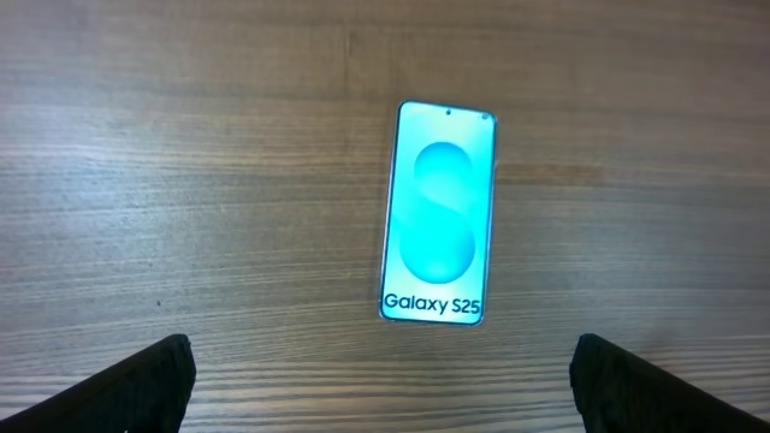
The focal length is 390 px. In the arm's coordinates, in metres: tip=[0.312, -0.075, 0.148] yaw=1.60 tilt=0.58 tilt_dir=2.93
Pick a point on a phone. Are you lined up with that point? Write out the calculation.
Phone: at (442, 166)
Where the gripper would land: (346, 295)
Gap right in the picture ≈ 0.063 m
Gap up in the picture ≈ 0.085 m
Picture right, in the arm's axes = (cos(yaw), sin(yaw)) = (cos(1.60), sin(1.60)) = (-0.029, 1.000)
Picture up, in the arm's axes = (-sin(yaw), cos(yaw)) = (-1.000, -0.029)
Move = gap right * picture right + gap up * picture up = 0.063 * (-0.029, 1.000) + 0.085 * (-1.000, -0.029) = (-0.087, 0.061) m
Target = tip + move = (0.312, -0.075) + (-0.087, 0.061) = (0.225, -0.014) m
Distance to move = sqrt((-0.087)^2 + 0.061^2) = 0.106 m
Lined up (within 0.02 m)? 0.106 >= 0.02, so no
